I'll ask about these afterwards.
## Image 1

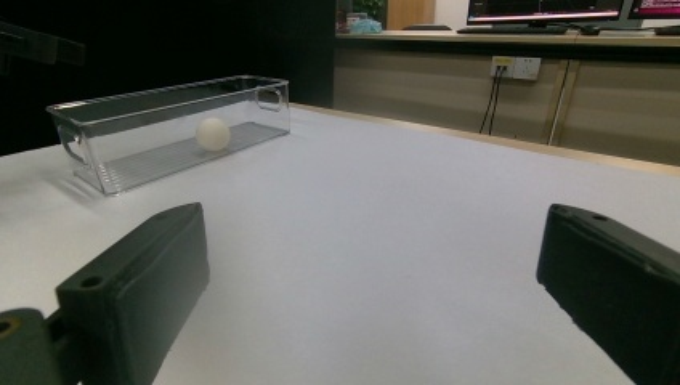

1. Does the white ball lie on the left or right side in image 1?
left
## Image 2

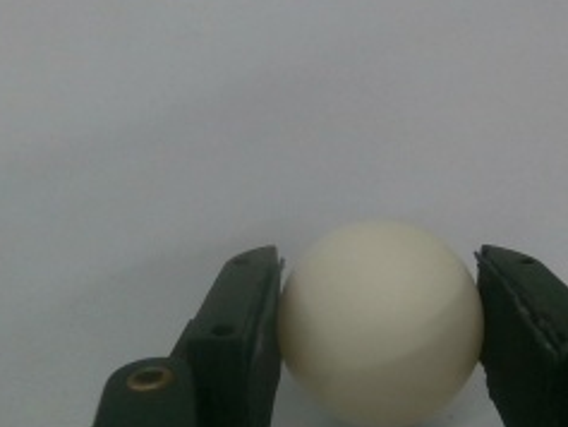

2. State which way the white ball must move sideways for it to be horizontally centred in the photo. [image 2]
left
